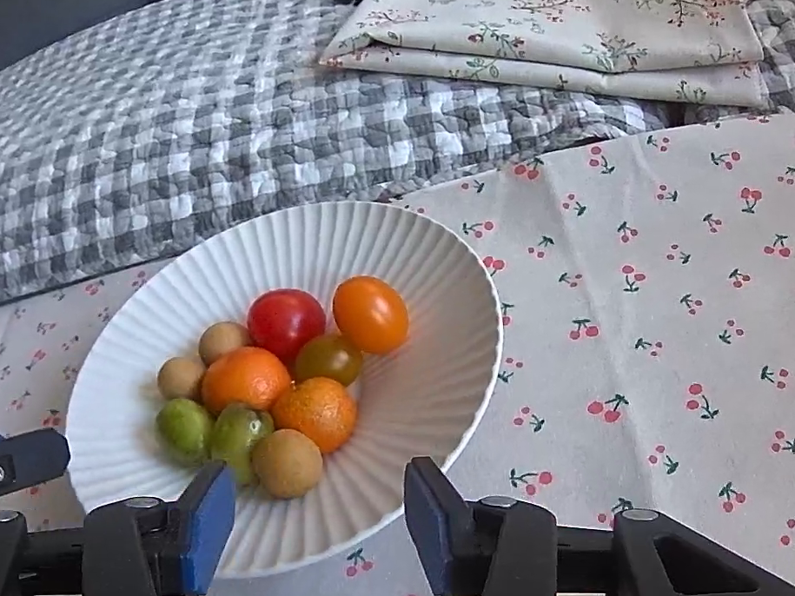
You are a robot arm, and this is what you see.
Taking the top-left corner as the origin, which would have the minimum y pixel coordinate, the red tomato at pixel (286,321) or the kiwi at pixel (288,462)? the red tomato
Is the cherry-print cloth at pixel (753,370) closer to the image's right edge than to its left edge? yes
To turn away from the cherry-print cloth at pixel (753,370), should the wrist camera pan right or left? left
